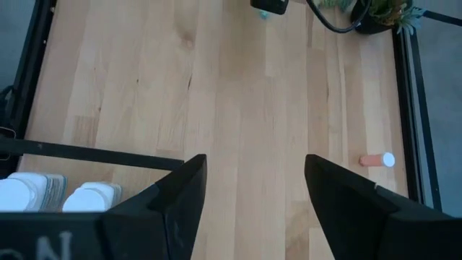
Q: In the end effector's frame, what displacement reaches the white-capped bottle at x=32, y=191? (in cm) No need to be exact.
A: left 21 cm, down 8 cm, forward 10 cm
Q: Is the pink bottle at x=376, y=159 to the gripper's left or to its right?
A: right
Q: After a 10 cm push forward along its pointing axis, is the end effector still shy of the pink bottle at x=376, y=159?
A: yes
